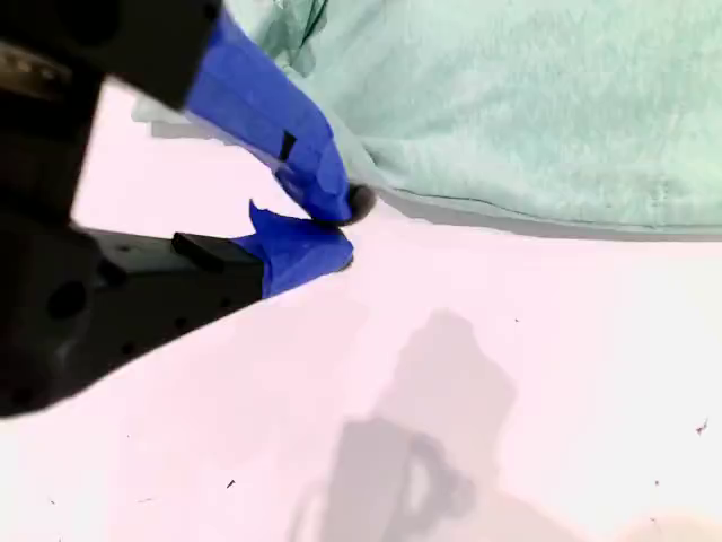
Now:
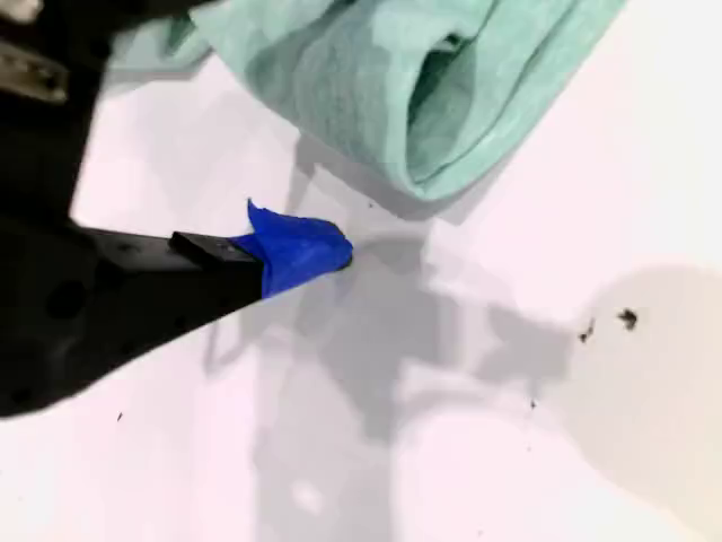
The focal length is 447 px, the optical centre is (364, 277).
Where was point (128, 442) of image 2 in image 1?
[226, 521]
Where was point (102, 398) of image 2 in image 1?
[199, 477]
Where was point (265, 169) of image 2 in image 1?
[402, 298]
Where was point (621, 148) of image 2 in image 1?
[695, 318]
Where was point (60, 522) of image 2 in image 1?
out of view
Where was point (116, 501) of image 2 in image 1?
out of view
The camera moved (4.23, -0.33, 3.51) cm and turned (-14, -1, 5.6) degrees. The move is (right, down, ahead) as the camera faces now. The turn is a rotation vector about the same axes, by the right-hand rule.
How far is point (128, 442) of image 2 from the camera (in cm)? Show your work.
In image 1: (226, 521)
Lens distortion: small
Without the rotation = (226, 521) rotated by (14, 1, -5.6) degrees = (264, 403)
Shift in x = 264 − 128 = 136 px
Pixels from centre = 264 − 364 = -100 px
Depth = (focal length × move right − pixels from centre × move ahead) / shift = (447 × 4.23 − (-100) × 3.51) / 136 = (1890.81 − (-351)) / 136 = 2241.81 / 136 = 16.5 cm
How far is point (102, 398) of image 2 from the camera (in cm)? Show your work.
In image 1: (199, 477)
Lens distortion: small
Without the rotation = (199, 477) rotated by (14, 1, -5.6) degrees = (234, 369)
Shift in x = 234 − 102 = 132 px
Pixels from centre = 234 − 364 = -130 px
Depth = (focal length × move right − pixels from centre × move ahead) / shift = (447 × 4.23 − (-130) × 3.51) / 132 = (1890.81 − (-456.3)) / 132 = 2347.11 / 132 = 17.8 cm
